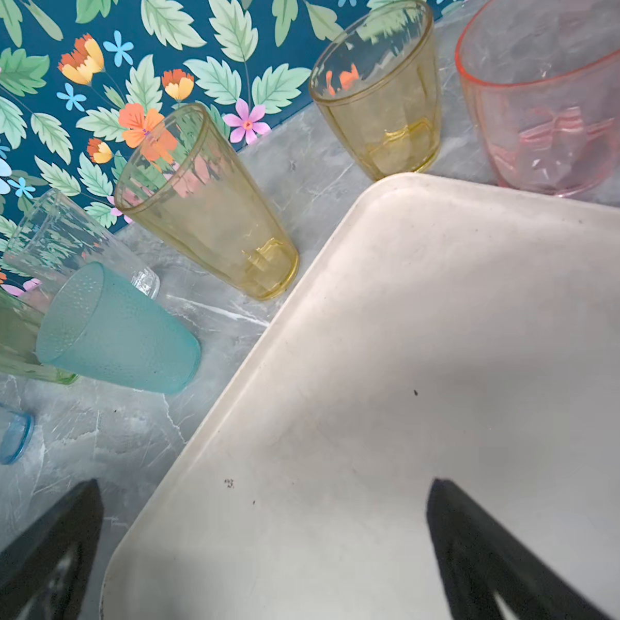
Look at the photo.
Q: Would the pale blue tumbler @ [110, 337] appear on the left or right if this photo were shown unmirrored?
A: Left
Q: If the pale blue tumbler is the target, is a leftward correction in the camera view the wrong move?
A: No
